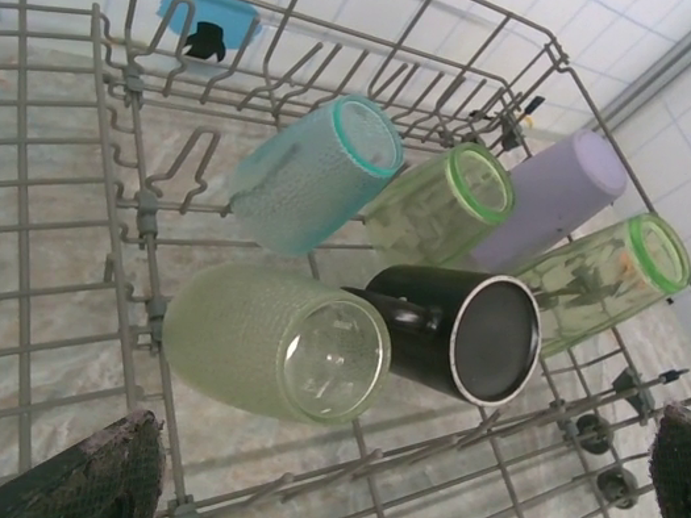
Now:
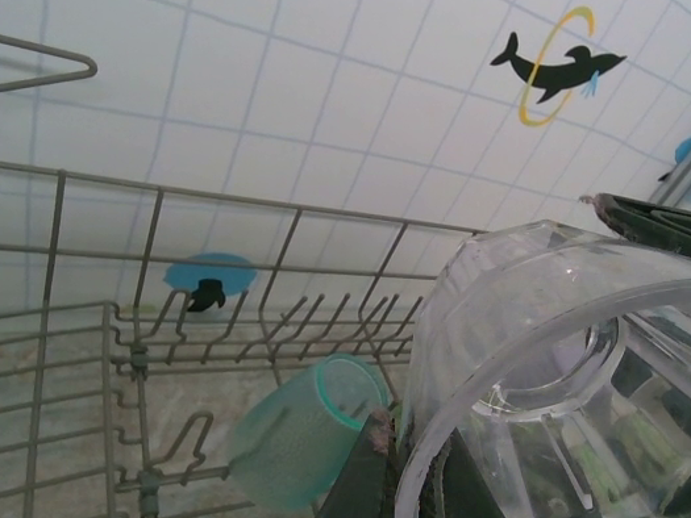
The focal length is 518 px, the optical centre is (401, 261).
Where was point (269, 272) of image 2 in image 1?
[277, 22]
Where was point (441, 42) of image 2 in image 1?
out of view
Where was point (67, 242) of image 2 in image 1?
out of view
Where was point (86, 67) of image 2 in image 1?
out of view
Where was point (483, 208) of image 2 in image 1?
out of view
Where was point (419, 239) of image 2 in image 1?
[443, 21]
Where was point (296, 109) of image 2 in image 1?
out of view
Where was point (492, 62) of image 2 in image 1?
out of view
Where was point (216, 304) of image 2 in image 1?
[215, 56]
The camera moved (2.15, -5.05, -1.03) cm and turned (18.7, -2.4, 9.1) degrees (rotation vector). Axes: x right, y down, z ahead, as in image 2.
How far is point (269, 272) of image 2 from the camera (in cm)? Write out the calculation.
Same point in image 1: (277, 22)
Lens distortion: small
Without the rotation = (277, 22) rotated by (-18.7, 2.4, -9.1) degrees = (289, 225)
Disparity in y = 225 - 272 = -47 px
Pixels from centre = 225 - 261 = -36 px
Depth = (focal length × move down - pixels from centre × move ahead) / disparity = (518 × (-5.05) - (-36) × (-1.03)) / (-47) = (-2615.9 - 37.08) / (-47) = -2652.98 / (-47) = 56.4 cm
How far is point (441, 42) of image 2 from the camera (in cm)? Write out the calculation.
Same point in image 1: out of view, so can't triangulate
Depth ≈ 46.5 cm
